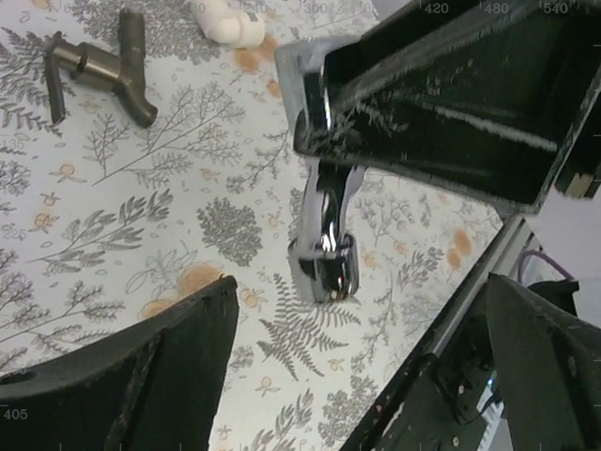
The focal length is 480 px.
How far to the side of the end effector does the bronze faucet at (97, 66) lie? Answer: 19.5cm left
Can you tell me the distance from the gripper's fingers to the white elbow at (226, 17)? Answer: 39.4cm
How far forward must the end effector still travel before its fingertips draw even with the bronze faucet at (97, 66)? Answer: 23.5cm
